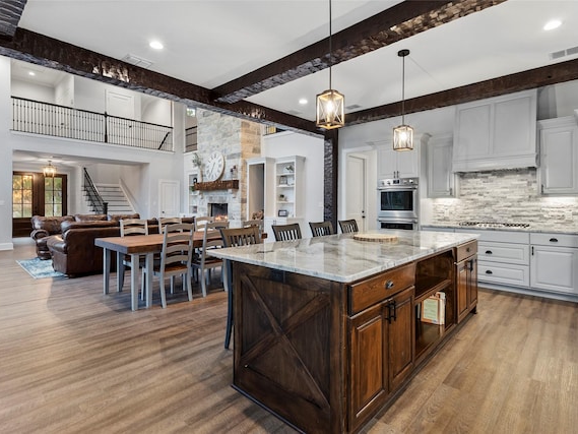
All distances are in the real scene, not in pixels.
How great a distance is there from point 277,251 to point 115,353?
169cm

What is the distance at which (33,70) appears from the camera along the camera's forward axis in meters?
10.5

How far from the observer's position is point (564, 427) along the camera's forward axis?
1780mm

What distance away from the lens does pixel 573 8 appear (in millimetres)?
2765

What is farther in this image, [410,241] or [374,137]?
[374,137]

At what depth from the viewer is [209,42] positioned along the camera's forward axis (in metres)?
3.46

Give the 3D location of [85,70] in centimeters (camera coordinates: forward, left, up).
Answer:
(364, 223, 161)

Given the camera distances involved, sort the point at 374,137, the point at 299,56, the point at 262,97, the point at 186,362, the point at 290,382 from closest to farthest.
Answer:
1. the point at 290,382
2. the point at 186,362
3. the point at 299,56
4. the point at 262,97
5. the point at 374,137

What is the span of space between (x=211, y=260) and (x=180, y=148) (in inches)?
341

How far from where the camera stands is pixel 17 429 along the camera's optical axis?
1.83 m

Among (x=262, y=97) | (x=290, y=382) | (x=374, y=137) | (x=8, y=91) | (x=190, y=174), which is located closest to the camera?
(x=290, y=382)

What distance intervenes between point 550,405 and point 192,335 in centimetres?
279

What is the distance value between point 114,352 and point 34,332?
1.05 meters

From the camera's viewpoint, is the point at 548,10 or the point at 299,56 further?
the point at 299,56

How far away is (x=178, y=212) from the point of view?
12132 mm

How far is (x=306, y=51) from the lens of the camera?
11.6 ft

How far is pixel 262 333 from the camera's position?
2025mm

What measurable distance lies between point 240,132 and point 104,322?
6.82 metres

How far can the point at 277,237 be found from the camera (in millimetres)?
3113

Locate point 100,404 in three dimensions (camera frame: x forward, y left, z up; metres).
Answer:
(2.06, 1.17, -1.16)

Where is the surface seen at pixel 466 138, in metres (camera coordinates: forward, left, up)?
(4.83, -2.68, 1.18)

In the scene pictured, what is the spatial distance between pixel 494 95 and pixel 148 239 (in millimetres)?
5104
